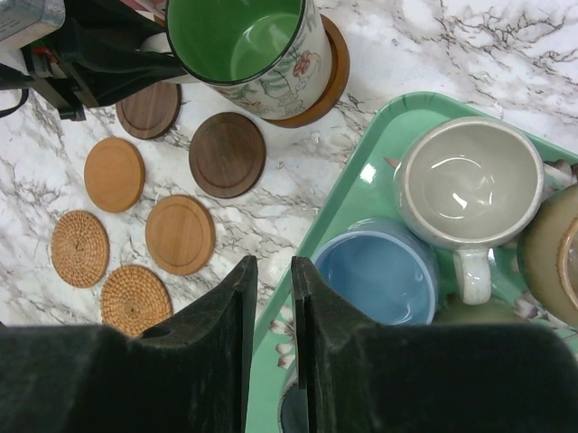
what's the gap in depth from the brown coaster at [340, 79] to point [159, 240]
(Unit: cm) Round it. Answer in JSON.
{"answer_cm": 9}
Range to point [519, 47] in cm? Round it. Answer in JSON.
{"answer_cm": 28}
Any idea how far the brown coaster at [340, 79] is from point [159, 240] in cm? Round it. Answer in JSON.
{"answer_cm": 26}
